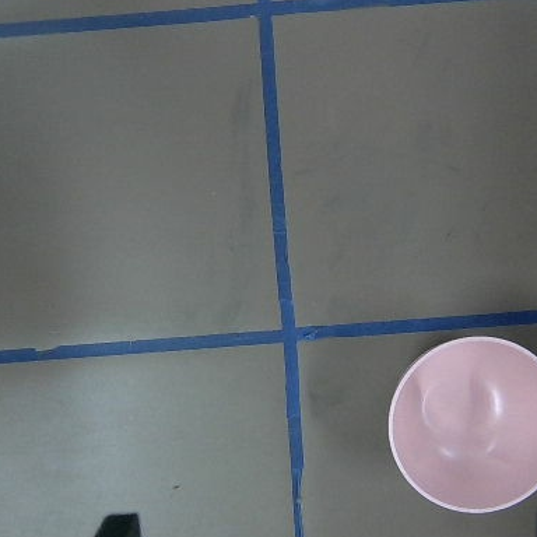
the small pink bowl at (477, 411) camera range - 481 mm
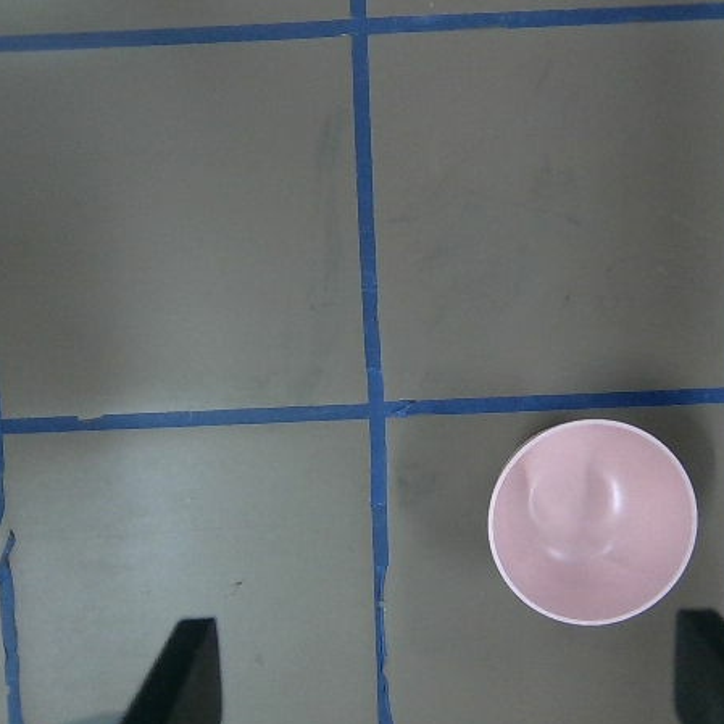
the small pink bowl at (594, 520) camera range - 476 mm
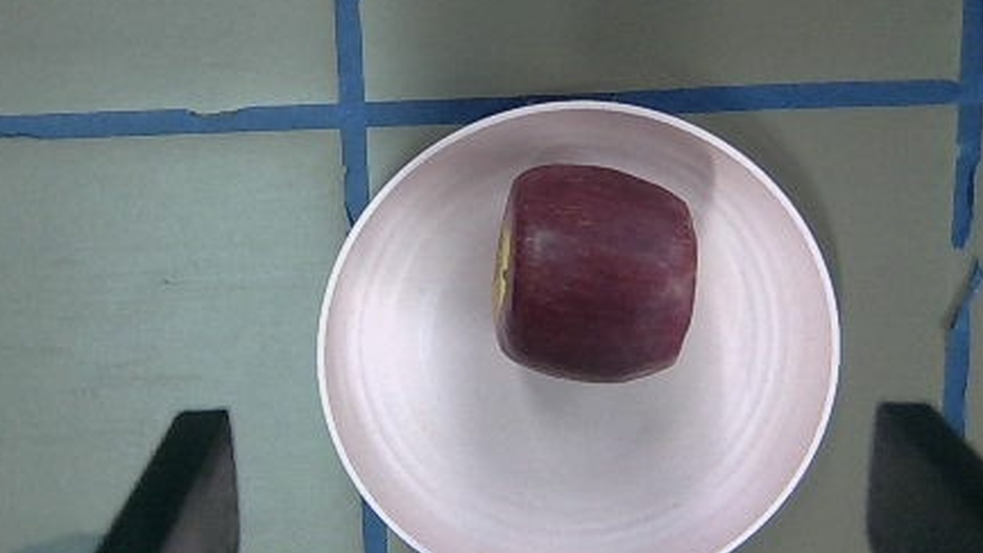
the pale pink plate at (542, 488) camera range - 432 mm
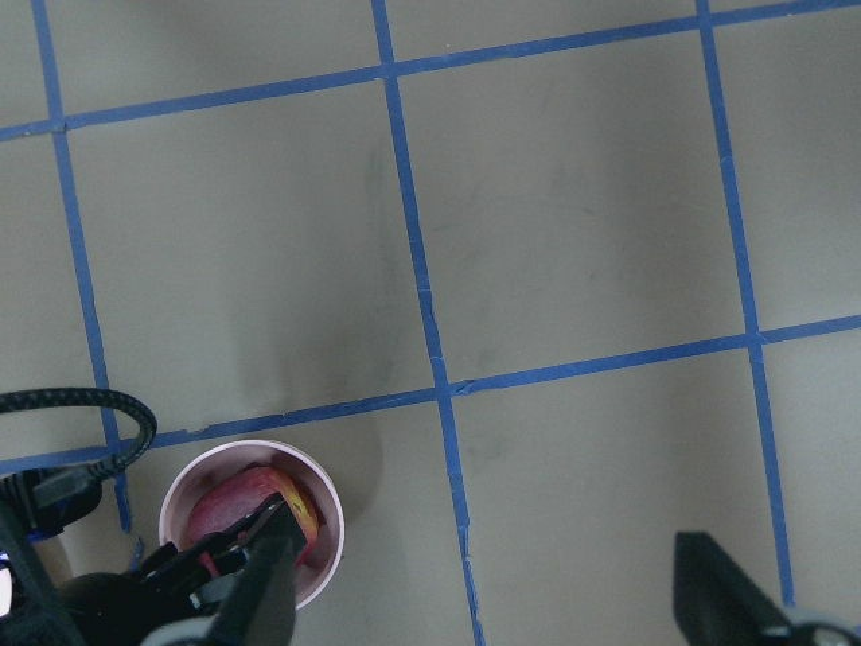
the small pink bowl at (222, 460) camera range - 422 mm
